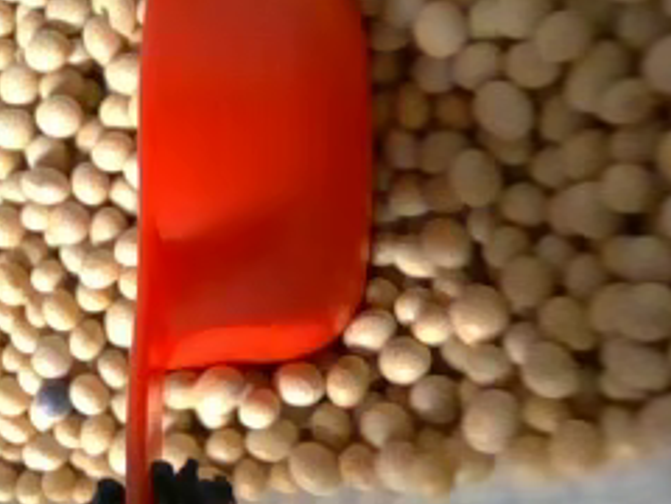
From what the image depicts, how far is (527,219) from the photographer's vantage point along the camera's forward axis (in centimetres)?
11.3

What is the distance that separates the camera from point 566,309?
0.111 metres

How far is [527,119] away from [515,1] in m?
0.014

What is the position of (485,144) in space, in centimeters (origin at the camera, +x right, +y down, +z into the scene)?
(1.7, -1.3, 11.6)

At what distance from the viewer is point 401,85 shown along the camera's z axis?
121 millimetres

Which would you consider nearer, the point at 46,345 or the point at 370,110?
the point at 370,110

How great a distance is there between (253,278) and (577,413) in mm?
40

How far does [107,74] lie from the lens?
142 millimetres

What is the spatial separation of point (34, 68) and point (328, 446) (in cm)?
8.0

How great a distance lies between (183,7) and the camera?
113 millimetres

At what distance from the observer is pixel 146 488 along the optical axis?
86 millimetres

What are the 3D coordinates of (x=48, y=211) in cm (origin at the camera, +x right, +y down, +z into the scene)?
(-4.8, -0.7, 14.9)

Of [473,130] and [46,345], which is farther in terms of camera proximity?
[46,345]

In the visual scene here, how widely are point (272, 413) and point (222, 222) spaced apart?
31mm

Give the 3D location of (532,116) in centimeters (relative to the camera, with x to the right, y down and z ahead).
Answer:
(2.2, -1.6, 11.2)

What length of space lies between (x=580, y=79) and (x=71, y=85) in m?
0.080

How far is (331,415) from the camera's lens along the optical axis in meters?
0.124

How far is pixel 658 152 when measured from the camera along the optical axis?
0.105 meters

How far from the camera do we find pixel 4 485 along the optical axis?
149 mm

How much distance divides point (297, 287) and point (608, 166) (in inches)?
1.44

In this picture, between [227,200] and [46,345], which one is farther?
[46,345]
